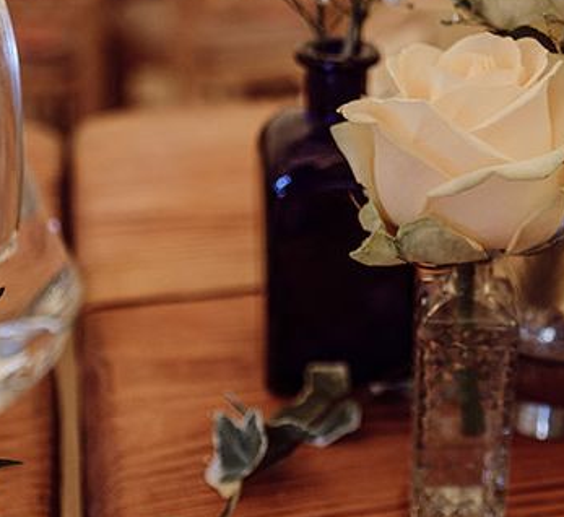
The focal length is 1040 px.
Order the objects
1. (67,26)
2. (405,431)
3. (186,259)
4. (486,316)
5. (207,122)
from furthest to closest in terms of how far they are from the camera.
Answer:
(67,26)
(207,122)
(186,259)
(405,431)
(486,316)

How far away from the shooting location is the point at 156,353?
1.98ft

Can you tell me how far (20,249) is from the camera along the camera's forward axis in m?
0.51

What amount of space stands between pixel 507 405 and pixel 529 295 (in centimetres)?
6

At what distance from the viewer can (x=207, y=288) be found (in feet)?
2.22

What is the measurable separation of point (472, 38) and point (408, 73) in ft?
0.10

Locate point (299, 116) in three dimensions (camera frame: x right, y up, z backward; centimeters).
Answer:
(1, 7, -53)

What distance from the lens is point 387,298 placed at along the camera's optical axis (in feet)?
1.80

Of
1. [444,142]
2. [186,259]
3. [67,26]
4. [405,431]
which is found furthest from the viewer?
[67,26]

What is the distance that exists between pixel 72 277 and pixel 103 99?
1.46 metres

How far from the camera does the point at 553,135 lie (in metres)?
0.38

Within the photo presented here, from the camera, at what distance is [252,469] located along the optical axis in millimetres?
489

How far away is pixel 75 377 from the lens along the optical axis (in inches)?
26.3

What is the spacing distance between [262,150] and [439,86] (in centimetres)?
17

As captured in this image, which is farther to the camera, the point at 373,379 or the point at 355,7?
the point at 373,379

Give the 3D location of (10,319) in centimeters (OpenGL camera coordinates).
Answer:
(-13, -3, -51)

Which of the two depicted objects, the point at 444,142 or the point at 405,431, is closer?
the point at 444,142

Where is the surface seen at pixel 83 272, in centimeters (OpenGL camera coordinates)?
(-13, -1, -70)

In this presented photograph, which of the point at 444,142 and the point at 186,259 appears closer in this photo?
the point at 444,142

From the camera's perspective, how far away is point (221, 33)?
71.8 inches

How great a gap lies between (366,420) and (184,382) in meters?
0.10

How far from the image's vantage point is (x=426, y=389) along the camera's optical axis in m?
0.46
